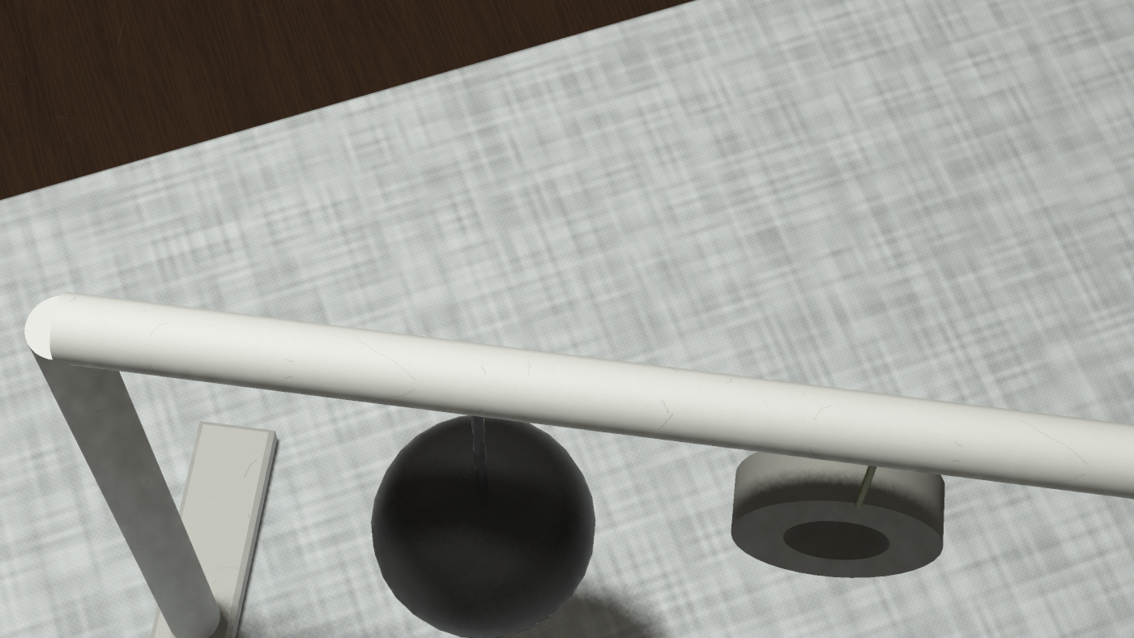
Looking at the spot at (204, 475) and the ball at (487, 538), what sits nearer the lens is the ball at (487, 538).
Of the spot at (532, 3) and the spot at (216, 274), the more remote from the camera is the spot at (532, 3).
Comparing the spot at (718, 418) and the spot at (804, 205), the smaller distance from the camera belongs to the spot at (718, 418).
Looking through the camera, the spot at (1119, 221) is about 886 millimetres away.
The distance from the camera to the spot at (187, 444) is 836 millimetres.
The real-world distance between the spot at (804, 205) and the spot at (216, 274) is approximately 246 millimetres.
The ball at (487, 538) and the spot at (187, 444) are 239 millimetres apart.
